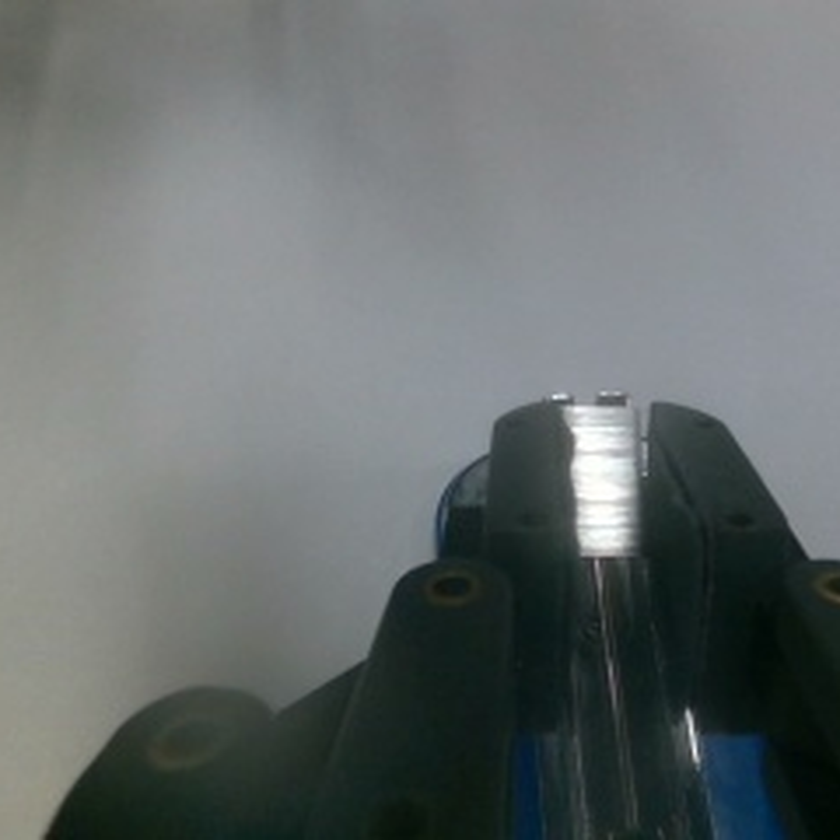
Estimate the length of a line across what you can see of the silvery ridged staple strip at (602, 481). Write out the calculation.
Physical size ≈ 1.9 cm
Edge pixels: (602, 407), (602, 554)
Size in the image = 554 - 407 = 147 px
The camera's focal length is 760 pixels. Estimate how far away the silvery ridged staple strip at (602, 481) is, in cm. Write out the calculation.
Depth = focal length × physical size / size in the image = 760 × 1.9 / 147 = 9.8 cm
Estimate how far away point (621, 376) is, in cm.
17.7
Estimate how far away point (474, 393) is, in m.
0.175
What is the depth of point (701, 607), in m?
0.075
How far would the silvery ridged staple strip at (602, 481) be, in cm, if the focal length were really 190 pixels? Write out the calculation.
Depth = focal length × physical size / size in the image = 190 × 1.9 / 147 = 2.5 cm
